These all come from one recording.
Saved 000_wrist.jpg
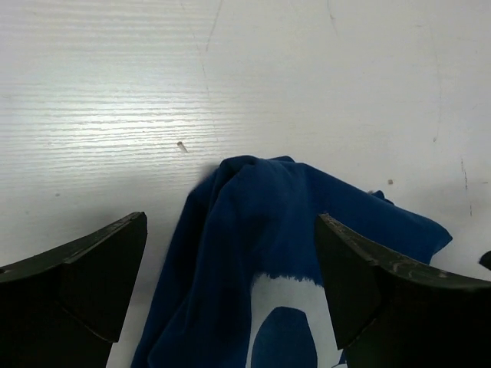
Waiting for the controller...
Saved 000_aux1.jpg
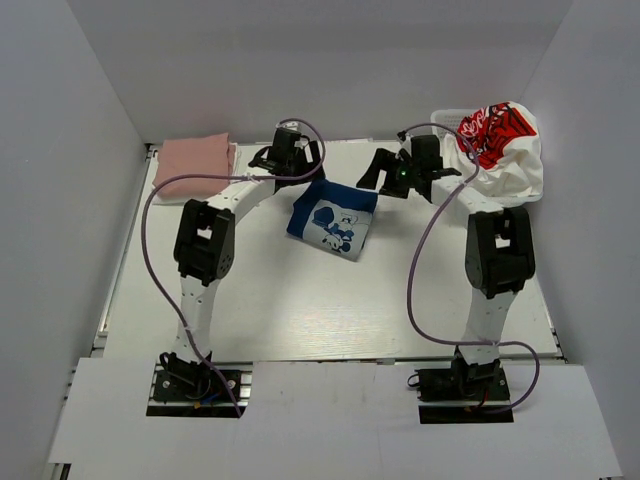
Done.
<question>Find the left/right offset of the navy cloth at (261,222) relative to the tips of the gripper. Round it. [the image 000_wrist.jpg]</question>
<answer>Right: 2 cm</answer>
